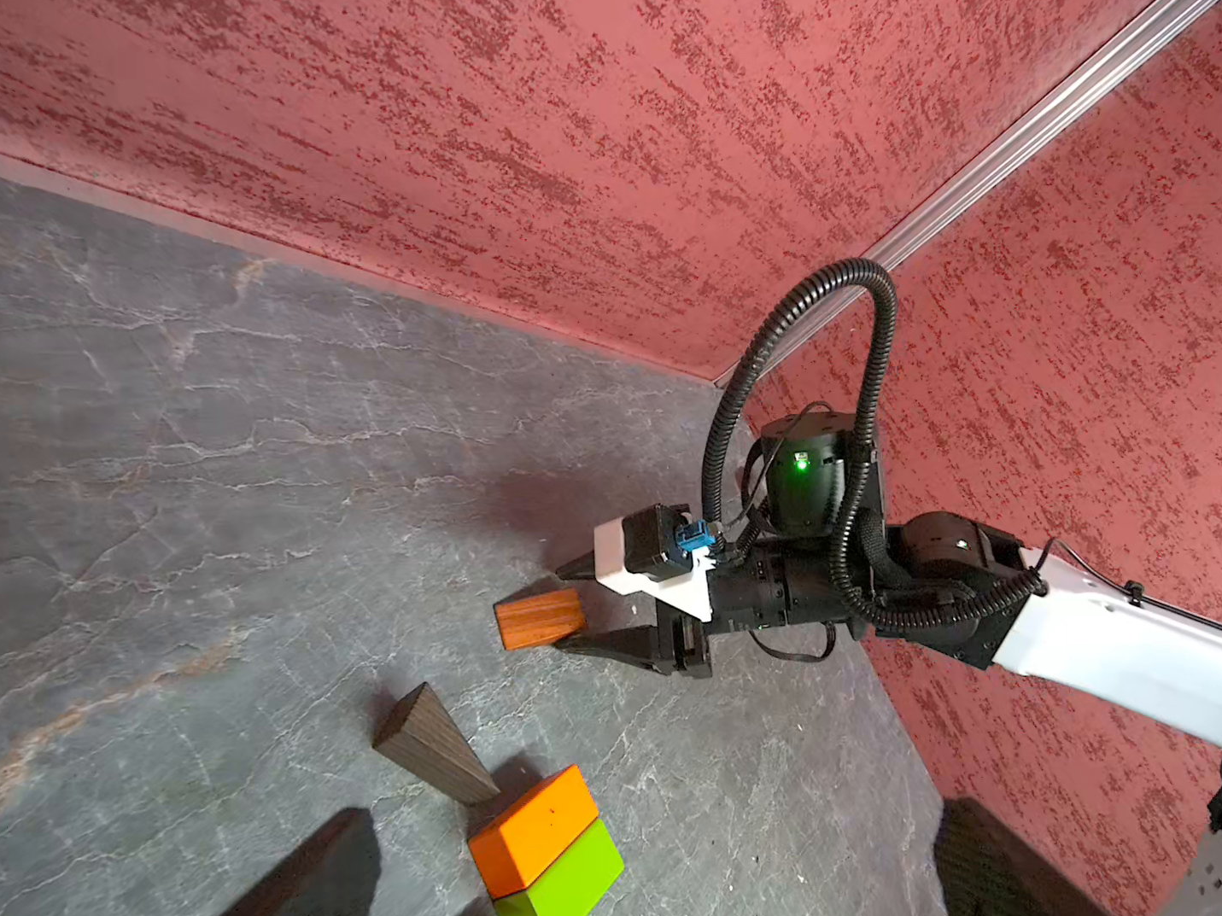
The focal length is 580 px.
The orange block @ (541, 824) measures 34 mm across.
